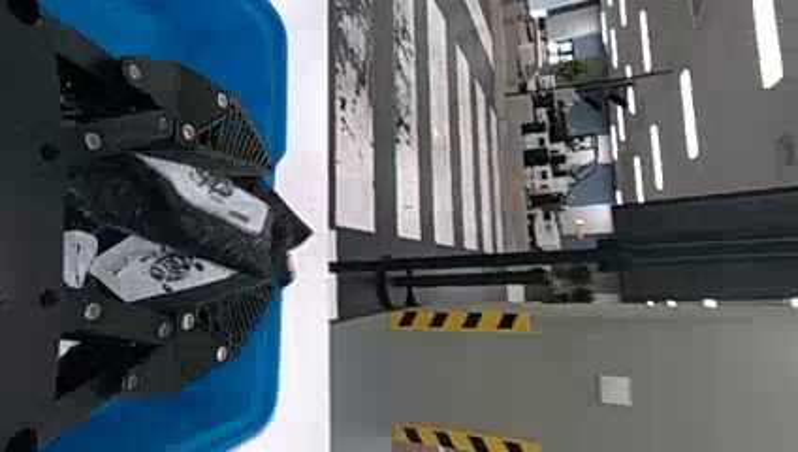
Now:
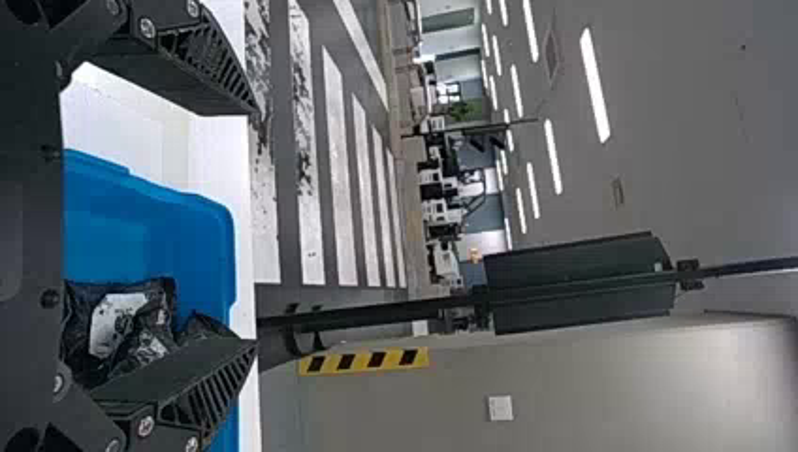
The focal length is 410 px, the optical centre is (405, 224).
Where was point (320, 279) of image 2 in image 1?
[416, 234]
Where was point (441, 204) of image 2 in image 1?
[546, 171]
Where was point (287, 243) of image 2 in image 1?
[383, 192]
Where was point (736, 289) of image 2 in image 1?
out of view
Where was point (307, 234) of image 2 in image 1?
[404, 185]
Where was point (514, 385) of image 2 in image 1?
[634, 365]
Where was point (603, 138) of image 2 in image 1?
[770, 82]
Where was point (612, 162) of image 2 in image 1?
[781, 112]
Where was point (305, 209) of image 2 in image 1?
[403, 159]
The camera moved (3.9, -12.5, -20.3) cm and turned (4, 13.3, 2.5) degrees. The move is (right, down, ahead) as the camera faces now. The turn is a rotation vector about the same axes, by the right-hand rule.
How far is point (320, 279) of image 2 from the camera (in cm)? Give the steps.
Same point in image 1: (416, 234)
Lens distortion: small
Without the rotation = (416, 234) rotated by (-4, -13.3, -2.5) degrees = (321, 265)
Shift in y = 265 − 279 = -14 px
Pixels from centre = 265 − 224 = 41 px
Depth = (focal length × move down − pixels from centre × move ahead) / shift = (410 × (-12.5) − 41 × (-20.3)) / (-14) = (-5125 − (-832.3)) / (-14) = -4292.7 / (-14) = 306.6 cm
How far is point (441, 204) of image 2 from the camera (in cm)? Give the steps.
Same point in image 1: (546, 171)
Lens distortion: small
Without the rotation = (546, 171) rotated by (-4, -13.3, -2.5) degrees = (444, 198)
Shift in y = 198 − 204 = -6 px, too small to triangulate
Depth by eye ≈ 825.7 cm
